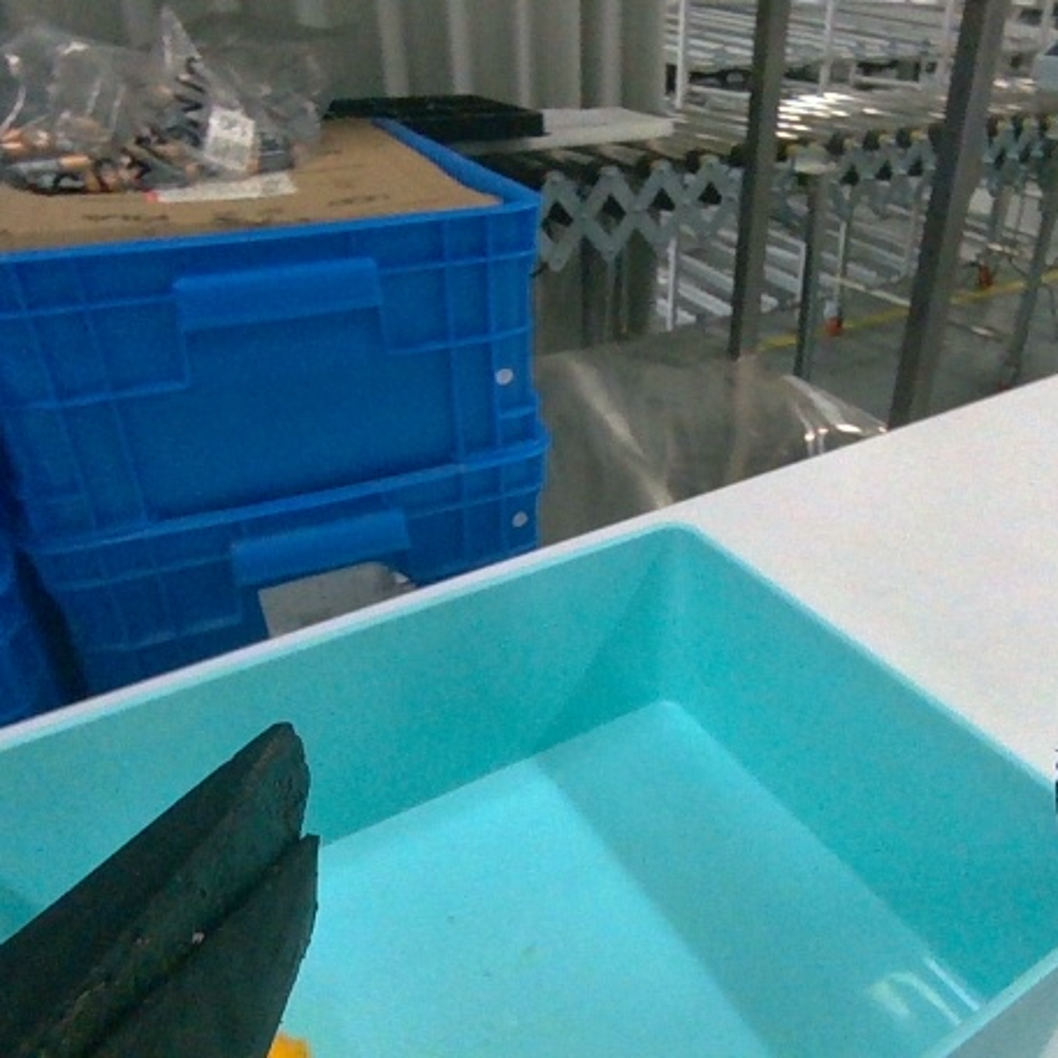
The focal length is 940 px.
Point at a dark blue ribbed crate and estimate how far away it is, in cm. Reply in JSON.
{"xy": [158, 599], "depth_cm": 54.9}
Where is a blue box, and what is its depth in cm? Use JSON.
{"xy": [172, 379], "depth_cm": 49.9}
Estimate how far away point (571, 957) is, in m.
0.349
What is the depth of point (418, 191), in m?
0.626
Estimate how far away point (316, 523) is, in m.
0.570
